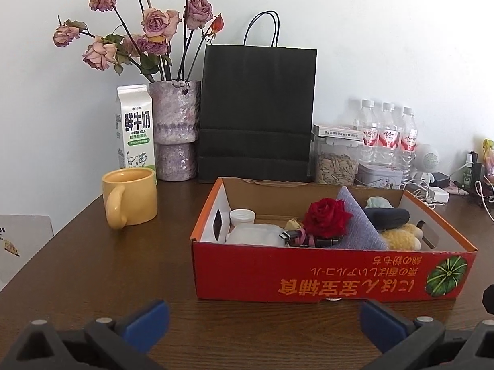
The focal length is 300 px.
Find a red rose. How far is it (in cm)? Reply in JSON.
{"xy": [325, 220], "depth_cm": 35.3}
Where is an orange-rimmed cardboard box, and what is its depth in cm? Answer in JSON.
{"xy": [231, 272], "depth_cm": 29.2}
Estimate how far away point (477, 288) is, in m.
0.342
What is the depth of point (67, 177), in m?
0.771
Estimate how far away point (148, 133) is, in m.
0.598
